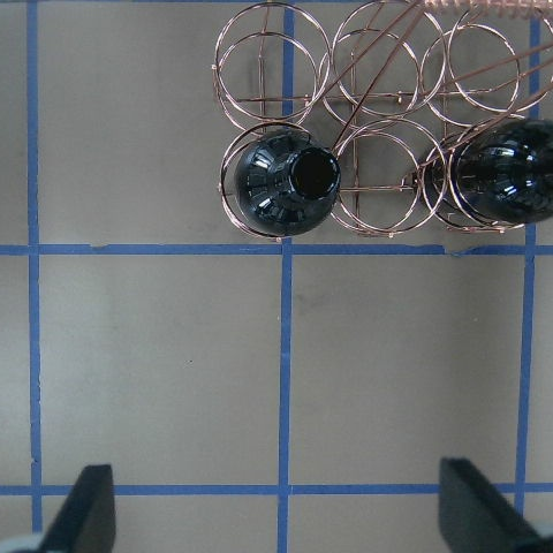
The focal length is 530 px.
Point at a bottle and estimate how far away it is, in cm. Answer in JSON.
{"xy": [288, 175], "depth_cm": 26.0}
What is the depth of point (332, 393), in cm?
52.3
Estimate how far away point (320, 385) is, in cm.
52.3
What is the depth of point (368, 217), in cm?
51.2
